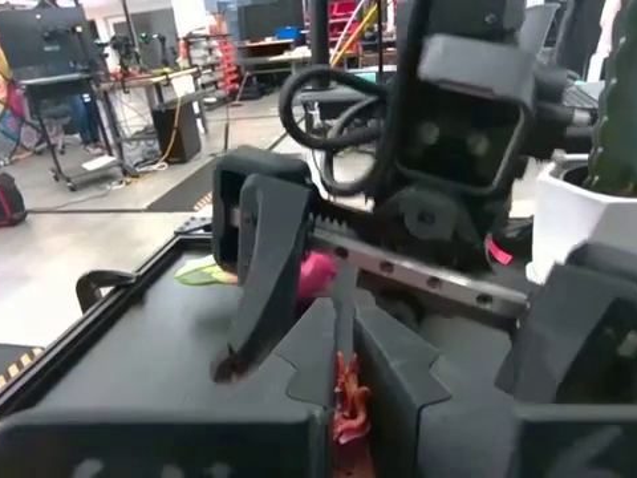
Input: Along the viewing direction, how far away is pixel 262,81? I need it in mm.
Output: The depth is 5285 millimeters.
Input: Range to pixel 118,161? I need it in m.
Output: 3.754 meters from the camera.
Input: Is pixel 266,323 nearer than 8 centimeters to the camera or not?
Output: No
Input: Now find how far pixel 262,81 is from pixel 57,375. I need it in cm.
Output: Roughly 530.2 centimeters.
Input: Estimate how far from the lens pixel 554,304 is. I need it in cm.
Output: Roughly 14.4 centimeters.
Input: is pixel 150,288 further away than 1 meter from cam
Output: No
